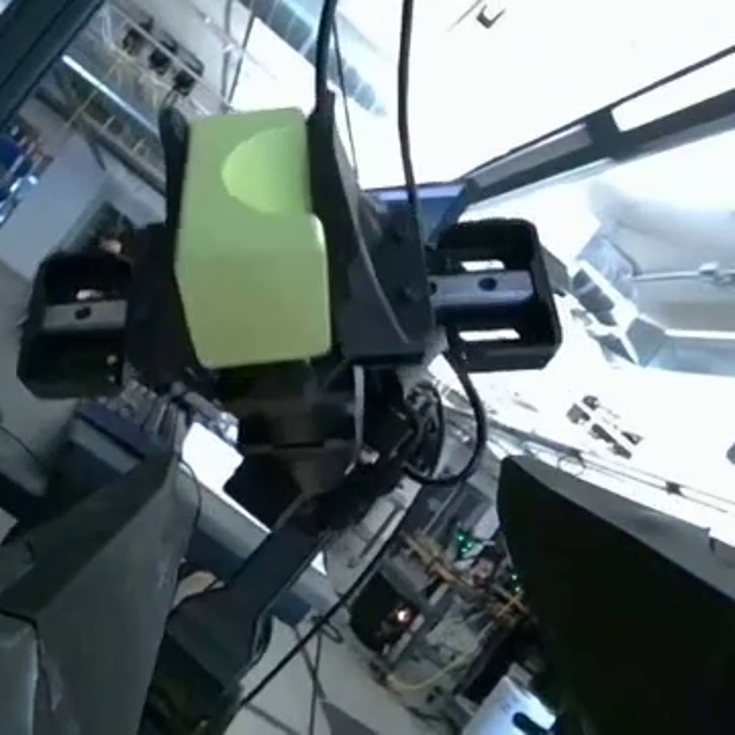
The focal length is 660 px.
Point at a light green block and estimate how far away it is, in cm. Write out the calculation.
Pixel: (252, 258)
Edge pixels: (179, 246), (321, 230)
Apparent span = √((321 − 179)² + (246 − 230)²) = 143 px
Physical span ≈ 2.8 cm
Depth = focal length × physical span / apparent span = 660 × 2.8 / 143 = 12.9 cm
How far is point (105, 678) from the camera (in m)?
0.073
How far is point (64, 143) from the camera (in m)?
4.401
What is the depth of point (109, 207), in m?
4.466
